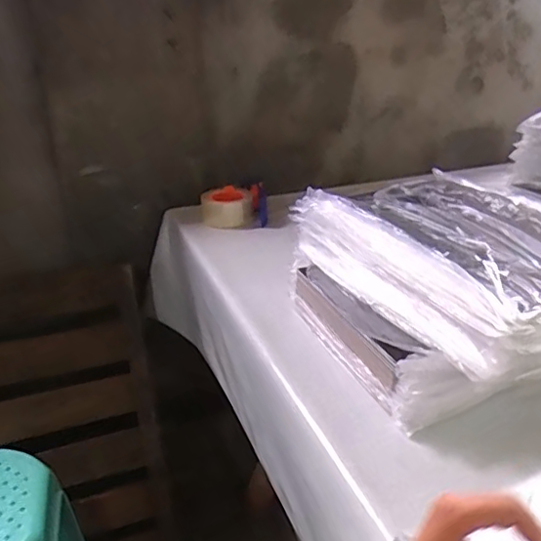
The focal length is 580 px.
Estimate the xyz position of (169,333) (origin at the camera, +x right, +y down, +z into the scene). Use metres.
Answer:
(-0.220, 0.137, 1.257)

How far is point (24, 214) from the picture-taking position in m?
1.180

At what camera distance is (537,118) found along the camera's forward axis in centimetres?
104.7

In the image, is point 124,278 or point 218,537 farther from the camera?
point 218,537

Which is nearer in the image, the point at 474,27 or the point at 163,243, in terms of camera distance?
the point at 163,243

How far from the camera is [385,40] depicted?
4.313 ft

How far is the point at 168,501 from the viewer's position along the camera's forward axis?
4.318 ft

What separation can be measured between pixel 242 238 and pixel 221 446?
21.11 inches

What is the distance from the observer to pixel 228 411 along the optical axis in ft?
4.362

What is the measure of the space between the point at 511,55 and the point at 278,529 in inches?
50.38

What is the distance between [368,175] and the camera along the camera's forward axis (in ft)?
4.673

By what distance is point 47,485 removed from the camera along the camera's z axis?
0.859 meters

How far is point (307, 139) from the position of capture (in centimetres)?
133.2

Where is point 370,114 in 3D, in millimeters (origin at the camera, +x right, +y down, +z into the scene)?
(233, -362, 1343)

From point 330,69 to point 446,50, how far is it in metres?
0.295

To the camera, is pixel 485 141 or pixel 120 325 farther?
pixel 485 141

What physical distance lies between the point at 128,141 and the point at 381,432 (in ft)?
2.352

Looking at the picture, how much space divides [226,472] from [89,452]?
31.2 centimetres

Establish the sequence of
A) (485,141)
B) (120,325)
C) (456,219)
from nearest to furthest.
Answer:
(456,219), (120,325), (485,141)

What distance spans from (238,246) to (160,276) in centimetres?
21.2

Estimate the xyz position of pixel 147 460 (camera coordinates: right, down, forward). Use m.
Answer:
(-0.277, 0.430, 1.306)

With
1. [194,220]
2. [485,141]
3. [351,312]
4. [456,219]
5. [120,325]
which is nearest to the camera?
[351,312]

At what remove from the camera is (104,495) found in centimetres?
126.9
